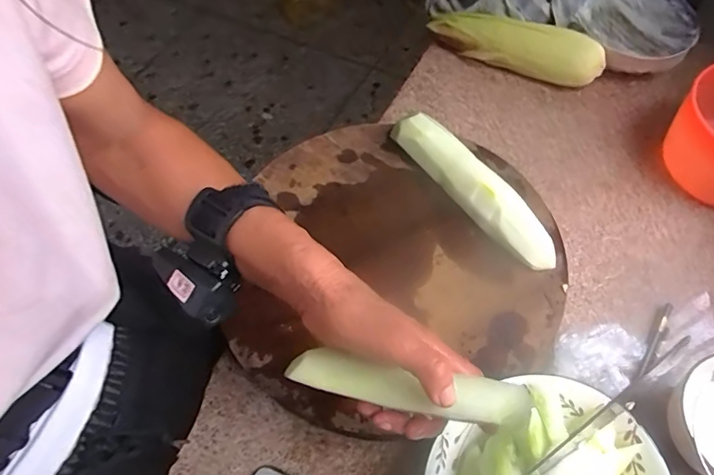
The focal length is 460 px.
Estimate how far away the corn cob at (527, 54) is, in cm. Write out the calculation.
Edges: (429, 22), (606, 68)
Physical span ≈ 25.7 cm
Apparent span = √((606 - 429)² + (68 - 22)²) = 183 px
Depth = focal length × physical span / apparent span = 460 × 25.7 / 183 = 64.6 cm
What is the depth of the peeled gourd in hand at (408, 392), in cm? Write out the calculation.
Edges: (288, 365), (530, 410)
Physical span ≈ 16.2 cm
Apparent span = √((530 - 288)² + (410 - 365)²) = 246 px
Depth = focal length × physical span / apparent span = 460 × 16.2 / 246 = 30.3 cm
